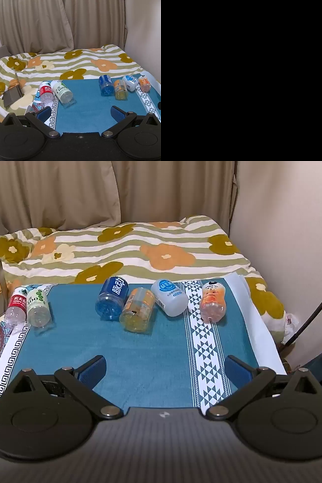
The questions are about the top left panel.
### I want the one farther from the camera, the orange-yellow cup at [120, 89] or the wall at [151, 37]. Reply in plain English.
Probably the wall.

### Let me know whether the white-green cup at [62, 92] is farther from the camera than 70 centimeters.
no

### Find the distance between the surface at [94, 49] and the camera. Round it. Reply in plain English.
Somewhere near 141 centimeters.

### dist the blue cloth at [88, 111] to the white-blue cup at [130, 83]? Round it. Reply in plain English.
My estimate is 24 centimeters.

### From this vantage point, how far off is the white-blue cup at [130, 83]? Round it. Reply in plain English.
Roughly 40 centimeters from the viewpoint.

